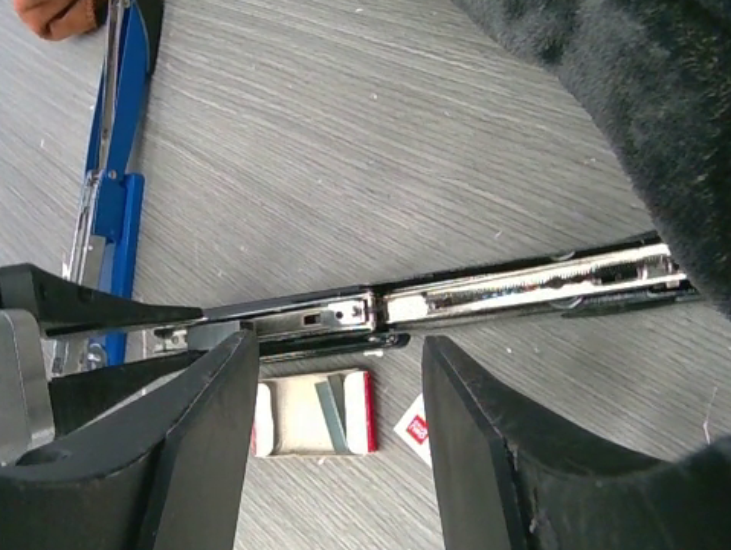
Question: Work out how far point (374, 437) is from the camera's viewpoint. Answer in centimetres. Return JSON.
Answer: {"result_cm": 28.5}

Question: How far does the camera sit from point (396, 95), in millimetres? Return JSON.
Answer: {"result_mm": 306}

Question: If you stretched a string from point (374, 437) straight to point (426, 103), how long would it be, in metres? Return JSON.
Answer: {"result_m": 0.164}

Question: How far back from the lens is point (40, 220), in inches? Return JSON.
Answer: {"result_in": 18.7}

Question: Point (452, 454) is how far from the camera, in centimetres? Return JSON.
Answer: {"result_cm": 10.9}

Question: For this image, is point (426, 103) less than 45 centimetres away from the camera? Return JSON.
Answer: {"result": true}

